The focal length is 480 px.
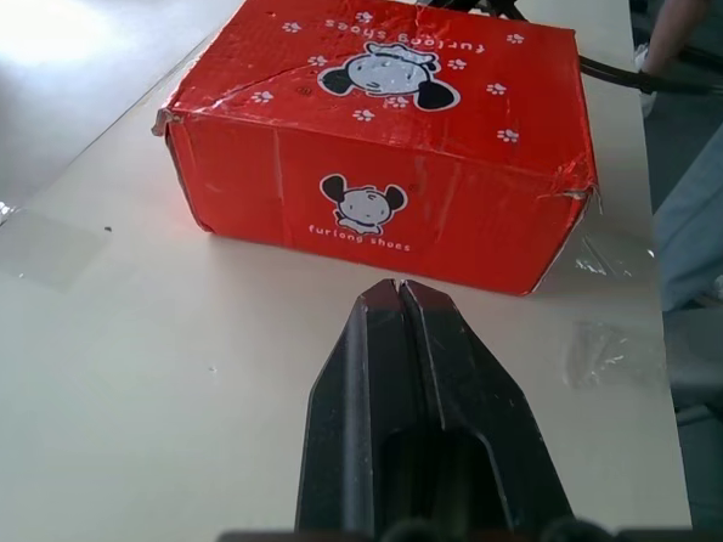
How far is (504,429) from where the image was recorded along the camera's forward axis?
0.198ft

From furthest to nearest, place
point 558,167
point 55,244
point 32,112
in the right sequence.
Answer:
point 32,112, point 55,244, point 558,167

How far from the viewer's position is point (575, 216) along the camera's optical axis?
8.40 inches

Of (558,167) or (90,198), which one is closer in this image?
(558,167)

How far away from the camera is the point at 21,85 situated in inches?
13.66

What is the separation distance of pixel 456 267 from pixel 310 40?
0.147 meters

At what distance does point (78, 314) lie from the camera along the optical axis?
236 mm

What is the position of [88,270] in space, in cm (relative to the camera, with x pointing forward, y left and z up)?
(25.2, 14.6, 0.0)

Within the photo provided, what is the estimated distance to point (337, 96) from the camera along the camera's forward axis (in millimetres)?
229

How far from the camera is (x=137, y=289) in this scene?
24.7cm

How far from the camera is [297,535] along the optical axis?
50 mm

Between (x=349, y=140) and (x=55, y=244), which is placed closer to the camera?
(x=349, y=140)

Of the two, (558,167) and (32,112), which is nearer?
(558,167)

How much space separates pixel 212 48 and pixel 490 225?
169 mm

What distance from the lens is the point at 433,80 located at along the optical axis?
0.244 meters

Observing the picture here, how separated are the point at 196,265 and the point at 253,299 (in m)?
0.040

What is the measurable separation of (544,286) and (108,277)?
236mm

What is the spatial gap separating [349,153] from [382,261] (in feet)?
0.228

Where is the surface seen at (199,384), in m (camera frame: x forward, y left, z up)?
(0.219, 0.074, -0.052)

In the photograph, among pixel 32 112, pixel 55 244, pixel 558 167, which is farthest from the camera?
pixel 32 112

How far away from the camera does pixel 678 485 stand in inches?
8.28

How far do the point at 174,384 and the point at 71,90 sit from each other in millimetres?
260

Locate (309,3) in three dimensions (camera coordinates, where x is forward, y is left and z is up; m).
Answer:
(0.287, 0.031, 0.162)
